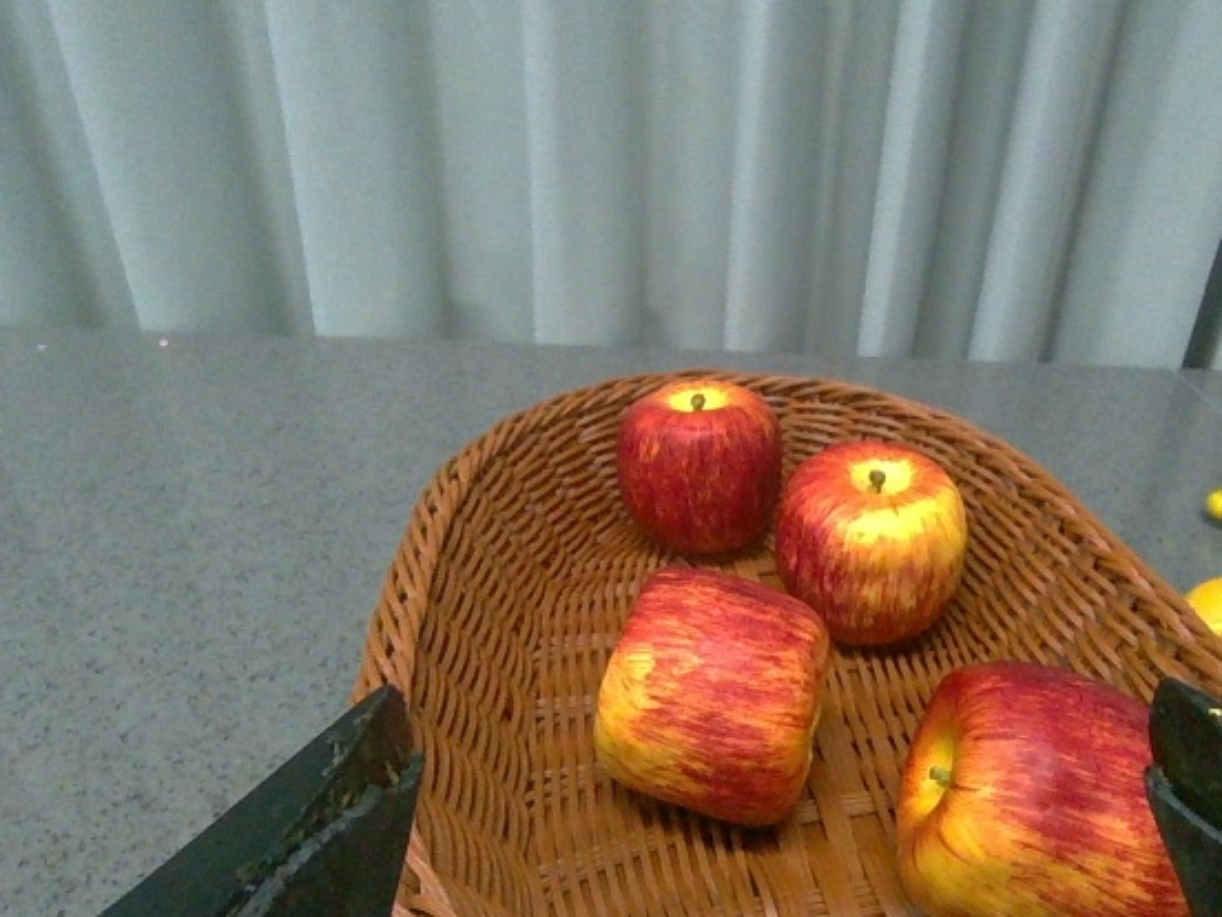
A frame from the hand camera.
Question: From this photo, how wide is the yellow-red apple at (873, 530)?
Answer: 0.067 meters.

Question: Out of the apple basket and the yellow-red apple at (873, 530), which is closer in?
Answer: The apple basket.

